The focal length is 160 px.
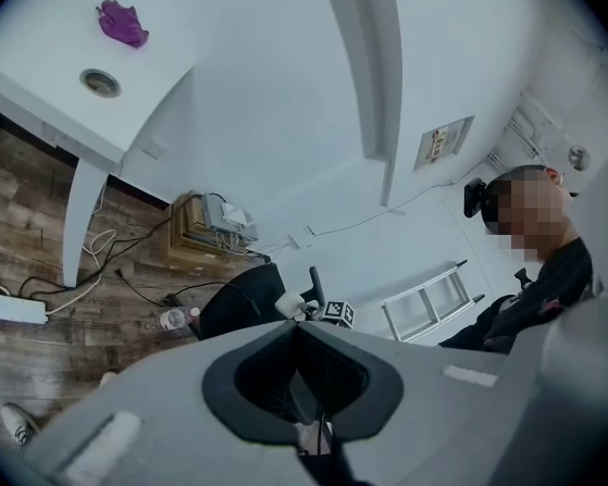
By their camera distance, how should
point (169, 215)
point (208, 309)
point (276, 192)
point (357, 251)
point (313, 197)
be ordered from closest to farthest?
point (208, 309)
point (169, 215)
point (276, 192)
point (313, 197)
point (357, 251)

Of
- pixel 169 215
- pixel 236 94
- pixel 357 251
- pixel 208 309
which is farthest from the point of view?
pixel 357 251

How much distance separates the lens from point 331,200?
1.370 metres

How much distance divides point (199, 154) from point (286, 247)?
4.120 feet

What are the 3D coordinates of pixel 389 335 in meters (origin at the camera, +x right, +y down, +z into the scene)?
(0.796, 0.848, 1.322)

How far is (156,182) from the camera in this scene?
650 mm

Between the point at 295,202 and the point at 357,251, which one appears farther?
the point at 357,251

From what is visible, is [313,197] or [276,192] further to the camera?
[313,197]

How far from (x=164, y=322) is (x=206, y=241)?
465 millimetres

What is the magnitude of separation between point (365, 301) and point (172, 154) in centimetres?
180.4

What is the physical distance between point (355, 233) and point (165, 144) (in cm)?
161.7

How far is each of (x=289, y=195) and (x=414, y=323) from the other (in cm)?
155.1

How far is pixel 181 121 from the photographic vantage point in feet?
1.558

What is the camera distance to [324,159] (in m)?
0.955

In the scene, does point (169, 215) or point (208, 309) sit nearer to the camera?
point (208, 309)

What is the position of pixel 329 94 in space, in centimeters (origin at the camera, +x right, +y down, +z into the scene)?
(12.3, -67.4, 59.2)

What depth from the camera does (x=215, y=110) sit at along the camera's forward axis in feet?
1.659

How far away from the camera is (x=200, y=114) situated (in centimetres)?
49.2

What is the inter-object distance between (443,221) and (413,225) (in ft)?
1.136

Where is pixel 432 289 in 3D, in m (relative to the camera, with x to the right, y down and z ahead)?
(1.198, 0.436, 1.308)

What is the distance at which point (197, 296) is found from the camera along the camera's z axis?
2.830 feet

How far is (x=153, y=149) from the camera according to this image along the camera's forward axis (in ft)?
1.673

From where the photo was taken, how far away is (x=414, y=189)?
141.1 cm
